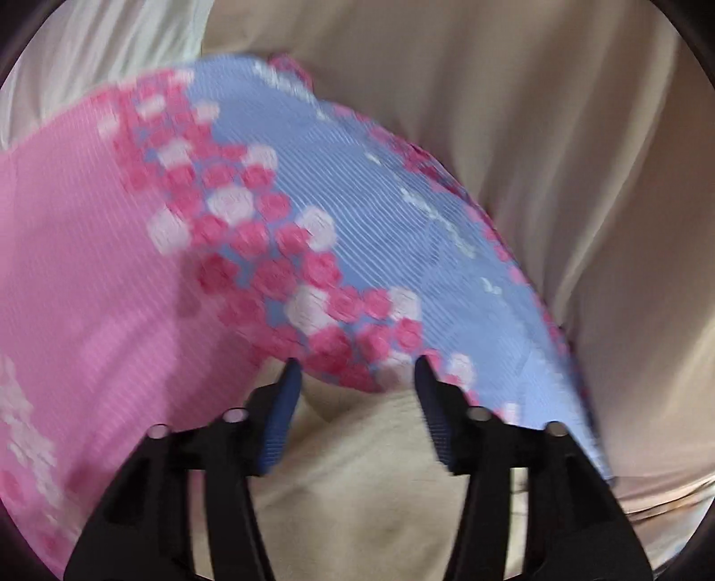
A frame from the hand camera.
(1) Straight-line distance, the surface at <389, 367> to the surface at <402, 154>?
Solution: 335 mm
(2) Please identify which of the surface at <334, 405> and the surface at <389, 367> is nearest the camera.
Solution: the surface at <334, 405>
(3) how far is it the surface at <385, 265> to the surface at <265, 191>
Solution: 137 mm
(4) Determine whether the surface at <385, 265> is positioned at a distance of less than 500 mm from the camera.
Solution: yes
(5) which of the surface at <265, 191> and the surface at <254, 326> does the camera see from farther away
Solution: the surface at <265, 191>
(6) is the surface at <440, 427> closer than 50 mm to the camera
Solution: no
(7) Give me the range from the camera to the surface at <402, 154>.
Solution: 402 mm
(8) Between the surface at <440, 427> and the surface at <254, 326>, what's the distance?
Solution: 154 mm
